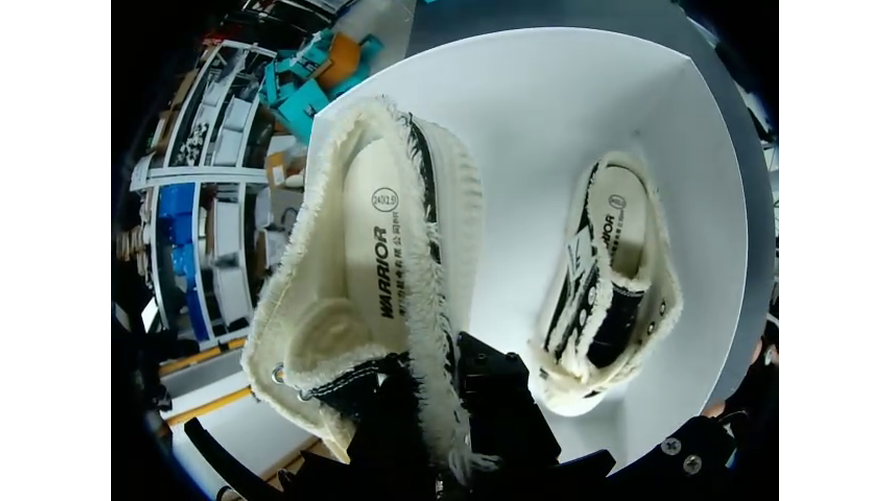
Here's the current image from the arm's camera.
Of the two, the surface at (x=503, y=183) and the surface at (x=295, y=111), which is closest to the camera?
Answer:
surface at (x=503, y=183)
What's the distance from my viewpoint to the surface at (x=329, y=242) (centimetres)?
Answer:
8.9
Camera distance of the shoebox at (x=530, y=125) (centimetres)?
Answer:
18.8
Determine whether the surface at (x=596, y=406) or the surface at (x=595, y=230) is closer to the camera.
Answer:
surface at (x=595, y=230)
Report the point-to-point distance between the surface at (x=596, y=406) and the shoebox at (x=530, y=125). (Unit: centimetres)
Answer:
34.5
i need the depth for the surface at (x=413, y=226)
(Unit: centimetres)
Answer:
6.9
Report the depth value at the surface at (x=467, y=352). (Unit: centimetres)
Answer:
9.0
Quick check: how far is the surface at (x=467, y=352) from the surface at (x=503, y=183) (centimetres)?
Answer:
17.6
